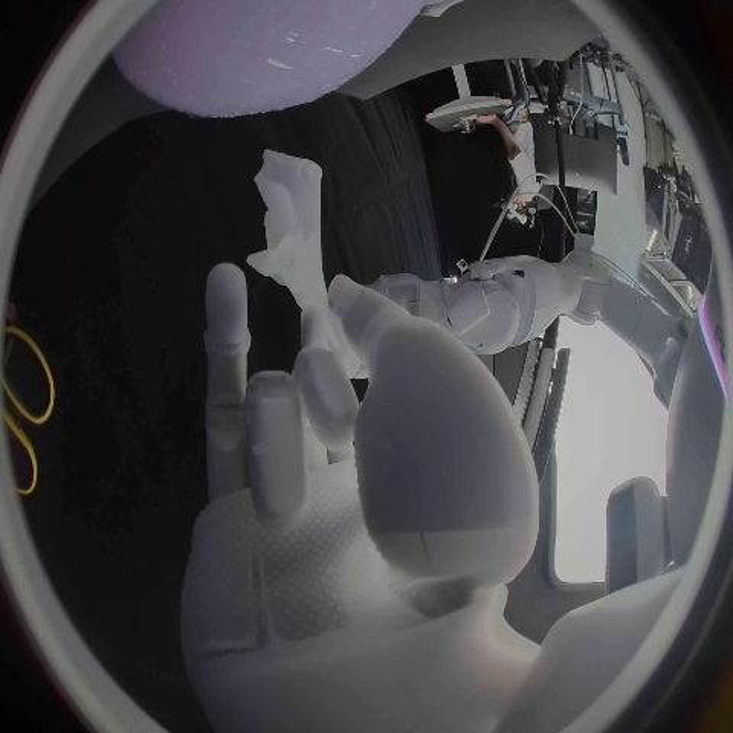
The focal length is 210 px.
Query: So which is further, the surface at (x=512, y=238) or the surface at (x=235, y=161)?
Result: the surface at (x=512, y=238)
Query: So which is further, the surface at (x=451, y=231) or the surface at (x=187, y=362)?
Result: the surface at (x=451, y=231)
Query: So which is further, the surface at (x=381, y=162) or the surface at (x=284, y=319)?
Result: the surface at (x=381, y=162)
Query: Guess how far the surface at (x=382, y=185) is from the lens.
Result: 48.0 inches
